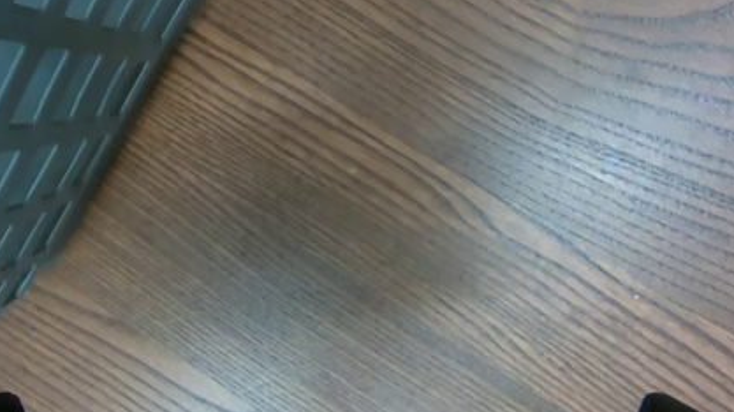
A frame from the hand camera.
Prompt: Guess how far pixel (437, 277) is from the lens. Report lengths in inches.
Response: 11.1 inches

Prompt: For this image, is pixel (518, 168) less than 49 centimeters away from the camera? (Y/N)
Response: Y

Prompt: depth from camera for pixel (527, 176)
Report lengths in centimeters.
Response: 27.4 centimeters

